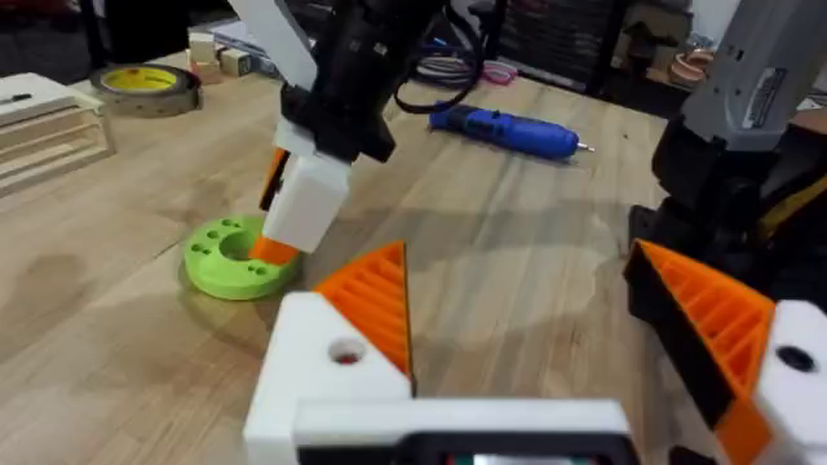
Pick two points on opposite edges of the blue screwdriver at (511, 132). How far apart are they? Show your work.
True span ~ 4.2 cm
Edge pixels: (508, 148), (516, 116)
Apparent span = sqrt((516 - 508)**2 + (148 - 116)**2) = 33 px
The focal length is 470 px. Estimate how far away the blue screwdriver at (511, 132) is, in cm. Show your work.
Distance from the camera = focal length * true span / apparent span = 470 * 4.2 / 33 = 59.8 cm
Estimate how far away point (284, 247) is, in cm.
32.7
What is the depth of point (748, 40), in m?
0.35
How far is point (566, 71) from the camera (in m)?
1.64
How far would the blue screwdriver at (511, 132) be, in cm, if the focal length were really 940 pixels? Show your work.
Distance from the camera = focal length * true span / apparent span = 940 * 4.2 / 33 = 119.6 cm
